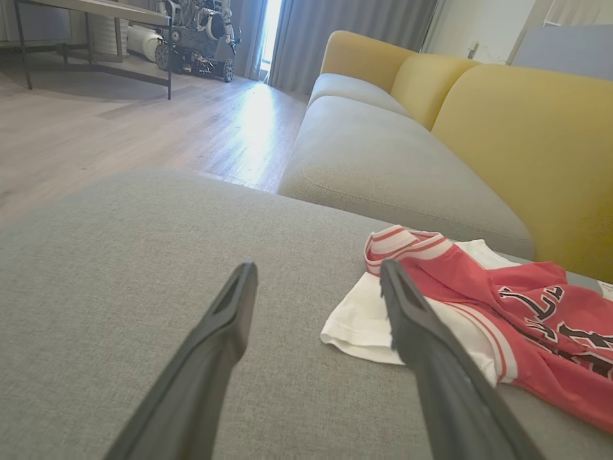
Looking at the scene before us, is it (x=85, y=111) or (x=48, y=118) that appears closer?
(x=48, y=118)

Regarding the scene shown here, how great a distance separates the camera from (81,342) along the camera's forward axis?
193mm

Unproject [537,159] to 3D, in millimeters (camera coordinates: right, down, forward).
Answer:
(577, -177, 754)

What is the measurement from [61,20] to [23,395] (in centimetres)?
270.0

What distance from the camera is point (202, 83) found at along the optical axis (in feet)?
8.753

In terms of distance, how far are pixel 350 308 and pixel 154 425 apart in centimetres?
21.5

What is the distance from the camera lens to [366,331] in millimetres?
238

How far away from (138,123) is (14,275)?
1558mm

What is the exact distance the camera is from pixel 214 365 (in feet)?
0.227

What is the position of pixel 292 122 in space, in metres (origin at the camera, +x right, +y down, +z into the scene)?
(-0.102, -0.769, 2.288)

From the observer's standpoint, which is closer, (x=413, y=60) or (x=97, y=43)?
(x=413, y=60)

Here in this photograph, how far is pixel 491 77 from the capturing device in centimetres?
112.9

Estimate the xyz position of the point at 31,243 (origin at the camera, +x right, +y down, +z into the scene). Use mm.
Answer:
(-234, 12, 265)

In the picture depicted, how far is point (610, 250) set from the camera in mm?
567

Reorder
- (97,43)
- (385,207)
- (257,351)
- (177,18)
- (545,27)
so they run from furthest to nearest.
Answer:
(177,18), (97,43), (545,27), (385,207), (257,351)

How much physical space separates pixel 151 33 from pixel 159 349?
3459mm

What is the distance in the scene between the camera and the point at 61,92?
166.2 cm

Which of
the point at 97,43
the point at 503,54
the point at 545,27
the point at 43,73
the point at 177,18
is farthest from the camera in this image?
the point at 177,18

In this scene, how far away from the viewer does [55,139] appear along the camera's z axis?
1212 mm

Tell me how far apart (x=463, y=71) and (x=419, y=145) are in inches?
30.28

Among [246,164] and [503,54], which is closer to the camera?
[246,164]

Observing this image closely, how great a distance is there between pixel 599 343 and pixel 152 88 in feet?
8.343

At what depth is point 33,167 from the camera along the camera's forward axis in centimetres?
102.4
